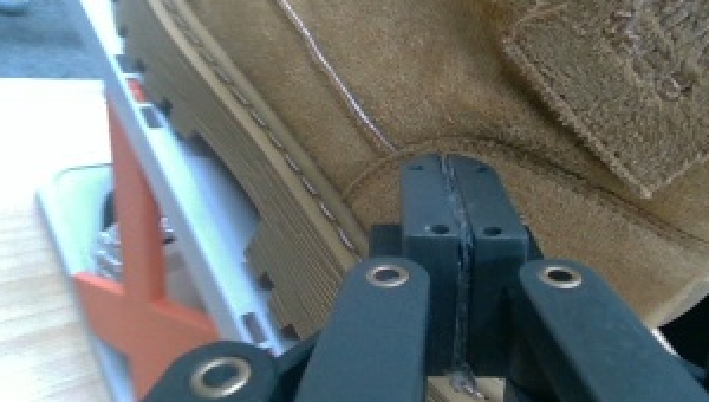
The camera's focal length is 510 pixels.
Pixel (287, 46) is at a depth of 146 millimetres.
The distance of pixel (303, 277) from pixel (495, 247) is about 73 millimetres.
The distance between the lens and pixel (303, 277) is 142 millimetres.
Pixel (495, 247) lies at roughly 80 millimetres from the camera.
